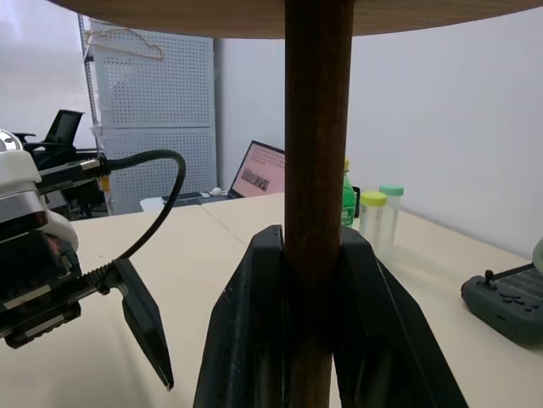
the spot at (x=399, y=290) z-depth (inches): 2.6
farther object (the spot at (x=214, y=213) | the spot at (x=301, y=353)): spot at (x=214, y=213)
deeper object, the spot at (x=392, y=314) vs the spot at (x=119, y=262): spot at (x=119, y=262)
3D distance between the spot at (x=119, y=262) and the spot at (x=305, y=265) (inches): 6.9
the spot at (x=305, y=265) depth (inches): 2.8
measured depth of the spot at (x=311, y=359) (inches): 3.0
